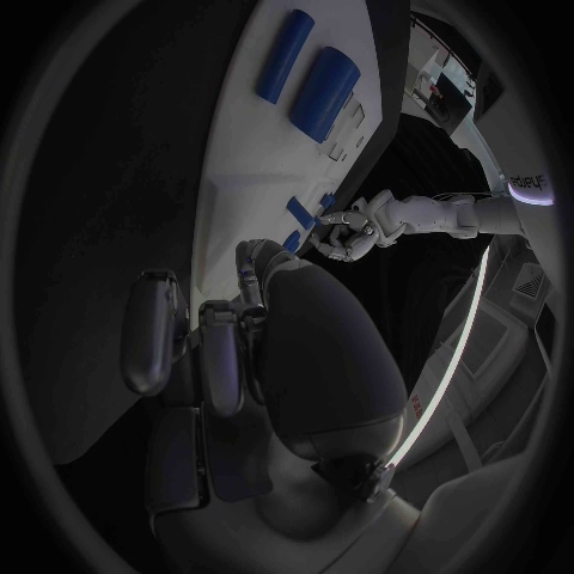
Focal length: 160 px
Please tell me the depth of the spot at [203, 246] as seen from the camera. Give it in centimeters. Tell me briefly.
Roughly 12.1 cm from the viewpoint.
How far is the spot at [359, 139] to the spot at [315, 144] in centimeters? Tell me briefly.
Close to 14.0 cm.
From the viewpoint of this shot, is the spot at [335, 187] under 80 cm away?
yes
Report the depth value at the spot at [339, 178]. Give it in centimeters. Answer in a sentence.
The spot at [339, 178] sits about 31.6 cm away.
